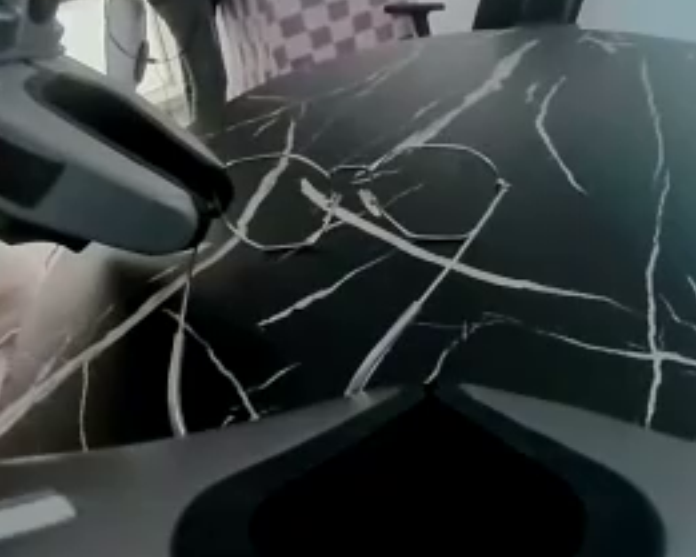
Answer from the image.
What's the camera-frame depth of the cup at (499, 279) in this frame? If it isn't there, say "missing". missing
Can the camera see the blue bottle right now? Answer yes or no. No
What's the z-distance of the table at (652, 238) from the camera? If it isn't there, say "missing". About 6.0 inches
